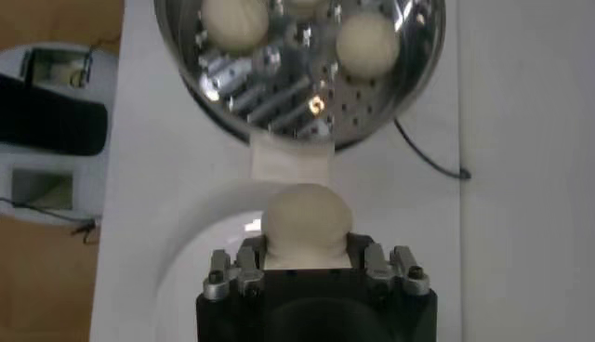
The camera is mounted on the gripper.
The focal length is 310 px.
Give the 3D distance separating the surface at 480,88 and the surface at 62,216. Answer in cm. Answer: 115.6 cm
Give the 3D distance separating the surface at 534,147 and the surface at 180,212. Answer in cm. Answer: 63.5 cm
Give the 3D distance separating the surface at 139,282 and the surface at 405,17. Answer in cm. Answer: 52.3 cm
